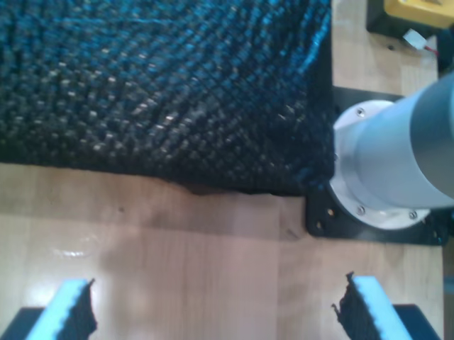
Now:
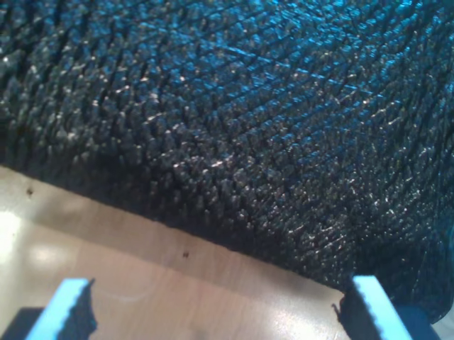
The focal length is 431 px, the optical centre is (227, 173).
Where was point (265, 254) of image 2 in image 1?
[145, 169]
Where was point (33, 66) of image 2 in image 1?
out of view
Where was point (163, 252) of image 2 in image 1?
[101, 212]
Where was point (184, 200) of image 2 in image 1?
[60, 143]
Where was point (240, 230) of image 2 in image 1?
[115, 155]
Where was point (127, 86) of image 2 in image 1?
out of view
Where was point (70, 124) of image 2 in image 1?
out of view
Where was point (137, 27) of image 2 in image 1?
out of view
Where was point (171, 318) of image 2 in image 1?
[124, 264]
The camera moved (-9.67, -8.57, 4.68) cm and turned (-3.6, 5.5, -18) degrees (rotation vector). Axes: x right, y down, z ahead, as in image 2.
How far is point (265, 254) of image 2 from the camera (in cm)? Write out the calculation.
Same point in image 1: (145, 169)
Lens distortion: small
Without the rotation = (145, 169) rotated by (3.6, -5.5, 18) degrees = (111, 109)
Parallax in x = 111 − 265 = -154 px
Pixels from centre = 111 − 227 = -116 px
Depth = (focal length × move right − pixels from centre × move ahead) ÷ parallax = (431 × (-9.67) − (-116) × 4.68) ÷ (-154) = (-4167.77 − (-542.88)) ÷ (-154) = -3624.89 ÷ (-154) = 23.5 cm
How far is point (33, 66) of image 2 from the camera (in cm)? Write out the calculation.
Same point in image 1: out of view, so can't triangulate
Depth by eye ≈ 19.7 cm
